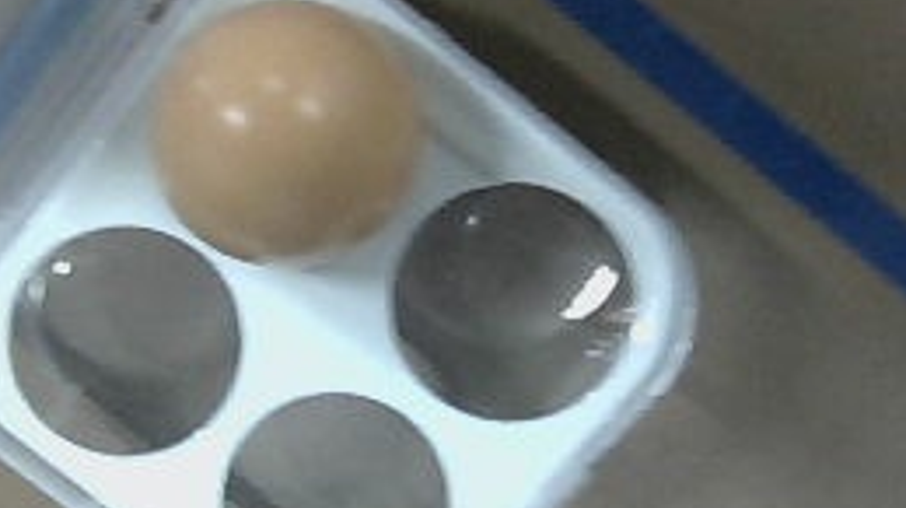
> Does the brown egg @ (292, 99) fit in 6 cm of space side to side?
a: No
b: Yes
b: Yes
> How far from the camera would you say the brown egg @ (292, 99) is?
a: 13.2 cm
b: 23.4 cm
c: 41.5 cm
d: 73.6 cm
b: 23.4 cm
